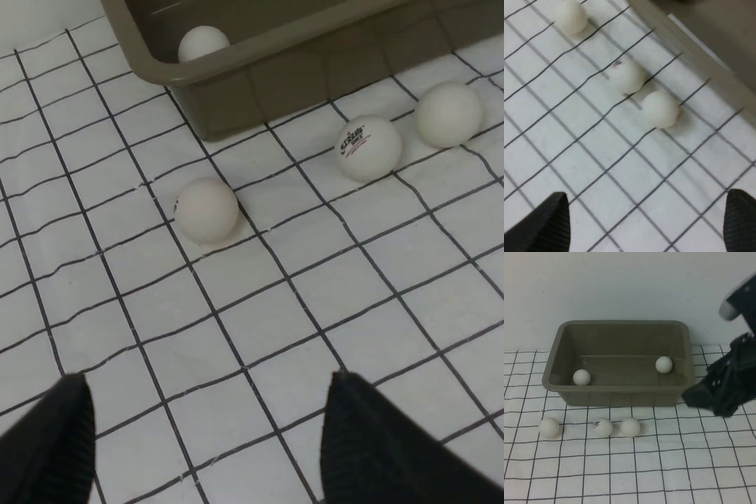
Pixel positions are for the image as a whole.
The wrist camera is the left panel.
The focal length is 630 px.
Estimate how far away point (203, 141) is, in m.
0.45
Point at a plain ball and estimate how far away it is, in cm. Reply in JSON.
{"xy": [205, 209], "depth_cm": 37.6}
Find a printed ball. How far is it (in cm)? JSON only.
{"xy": [368, 147], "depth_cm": 37.9}
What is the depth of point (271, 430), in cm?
32.9
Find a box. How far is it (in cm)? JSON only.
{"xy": [303, 77], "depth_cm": 41.4}
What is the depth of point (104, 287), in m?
0.39
